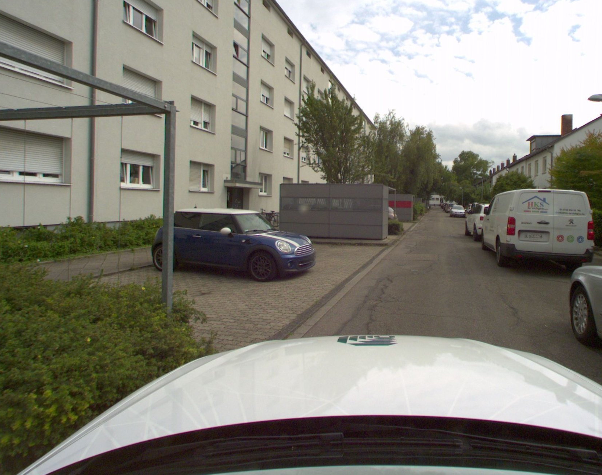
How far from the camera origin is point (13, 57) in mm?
2081

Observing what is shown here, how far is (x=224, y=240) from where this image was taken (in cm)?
790

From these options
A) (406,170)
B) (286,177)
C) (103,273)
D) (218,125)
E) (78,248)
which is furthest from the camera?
(406,170)

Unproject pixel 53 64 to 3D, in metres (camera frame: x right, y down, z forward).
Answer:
(-1.40, -1.00, 2.23)

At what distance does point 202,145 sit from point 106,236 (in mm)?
6975

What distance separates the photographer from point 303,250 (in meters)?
7.83

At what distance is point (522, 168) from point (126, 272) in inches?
1470

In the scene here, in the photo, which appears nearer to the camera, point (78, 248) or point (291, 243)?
point (291, 243)

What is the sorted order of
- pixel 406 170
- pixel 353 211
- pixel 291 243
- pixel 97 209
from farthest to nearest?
pixel 406 170, pixel 353 211, pixel 97 209, pixel 291 243

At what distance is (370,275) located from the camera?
7.52 meters

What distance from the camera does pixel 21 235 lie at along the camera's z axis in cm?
987

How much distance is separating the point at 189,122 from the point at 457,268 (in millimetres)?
13528

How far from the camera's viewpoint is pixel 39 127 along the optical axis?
34.8 ft

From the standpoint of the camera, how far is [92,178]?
1208cm

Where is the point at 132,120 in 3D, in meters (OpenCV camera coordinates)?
(-5.74, -4.11, 13.22)

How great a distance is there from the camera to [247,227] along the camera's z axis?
785 centimetres

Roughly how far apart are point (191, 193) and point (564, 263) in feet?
46.6

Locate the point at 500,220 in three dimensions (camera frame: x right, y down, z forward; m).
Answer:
(4.90, -0.38, 7.92)

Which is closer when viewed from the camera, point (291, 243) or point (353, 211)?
point (291, 243)

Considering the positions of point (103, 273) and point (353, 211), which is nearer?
point (103, 273)

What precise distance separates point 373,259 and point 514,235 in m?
3.73

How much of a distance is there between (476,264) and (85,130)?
39.4 feet

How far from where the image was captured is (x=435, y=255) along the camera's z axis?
9.92 m
